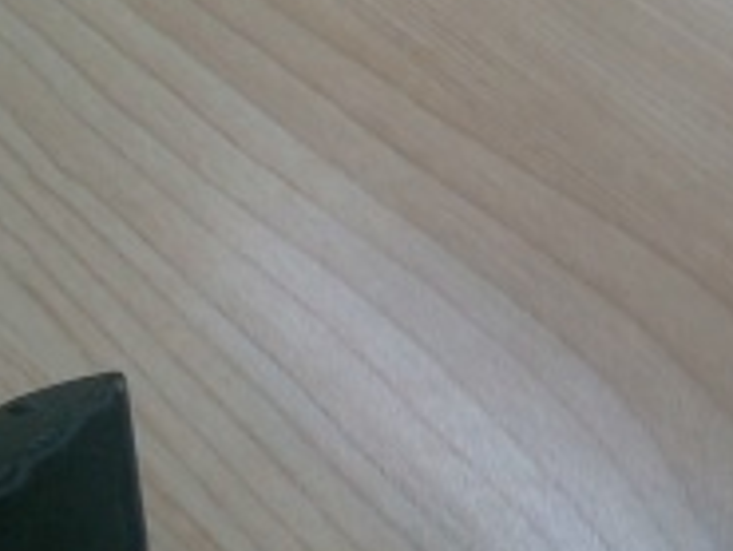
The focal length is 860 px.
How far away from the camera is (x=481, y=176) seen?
0.524ft

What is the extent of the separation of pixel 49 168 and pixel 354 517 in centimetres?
9.1

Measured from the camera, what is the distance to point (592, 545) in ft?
0.392

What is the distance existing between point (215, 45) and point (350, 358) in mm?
80

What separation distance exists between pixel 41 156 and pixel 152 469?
2.77 inches

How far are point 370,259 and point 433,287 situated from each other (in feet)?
0.041

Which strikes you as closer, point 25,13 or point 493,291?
point 493,291

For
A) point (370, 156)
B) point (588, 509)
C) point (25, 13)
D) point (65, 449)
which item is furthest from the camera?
point (25, 13)

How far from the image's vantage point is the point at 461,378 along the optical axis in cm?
13.7

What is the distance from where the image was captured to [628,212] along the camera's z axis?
15.1cm

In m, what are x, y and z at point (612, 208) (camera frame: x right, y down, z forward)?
(0.044, -0.012, 0.153)

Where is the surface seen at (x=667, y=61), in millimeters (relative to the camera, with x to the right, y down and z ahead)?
(61, -43, 171)

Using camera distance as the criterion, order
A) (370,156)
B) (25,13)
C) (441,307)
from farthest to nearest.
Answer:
1. (25,13)
2. (370,156)
3. (441,307)

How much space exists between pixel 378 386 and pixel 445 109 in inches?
2.40

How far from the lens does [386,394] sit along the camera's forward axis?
5.40 inches

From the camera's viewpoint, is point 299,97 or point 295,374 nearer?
point 295,374

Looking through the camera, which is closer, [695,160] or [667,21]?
[695,160]

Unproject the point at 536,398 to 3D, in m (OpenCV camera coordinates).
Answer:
(0.027, 0.019, 0.134)

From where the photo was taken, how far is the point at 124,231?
16.1 cm

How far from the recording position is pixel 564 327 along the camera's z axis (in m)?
0.140

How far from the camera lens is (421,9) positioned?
0.612 feet

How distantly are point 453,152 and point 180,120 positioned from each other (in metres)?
0.053

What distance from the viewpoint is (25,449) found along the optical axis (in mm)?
75
